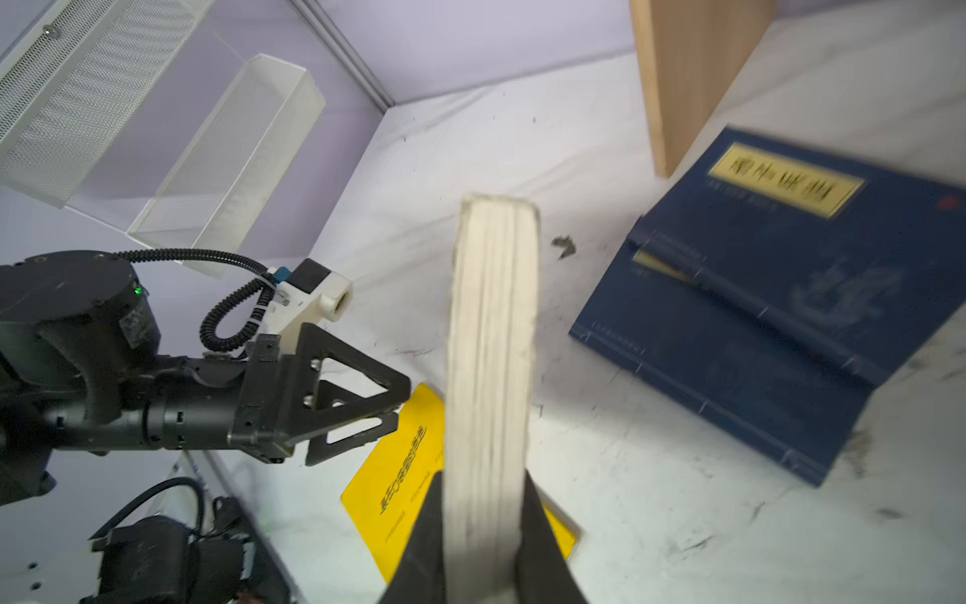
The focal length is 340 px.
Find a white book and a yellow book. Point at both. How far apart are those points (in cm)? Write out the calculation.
White book: pixel (498, 244), depth ~ 6.4 cm
Yellow book: pixel (384, 496), depth ~ 35.0 cm
Offset across the image ~ 22.8 cm
Depth offset = 35.0 - 6.4 = 28.6 cm
Straight-line distance = sqrt(offset across the image**2 + depth offset**2) = sqrt(22.8**2 + 28.6**2) = 36.6 cm
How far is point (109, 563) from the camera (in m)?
0.32
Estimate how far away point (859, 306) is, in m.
0.21
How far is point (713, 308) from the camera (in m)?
0.27
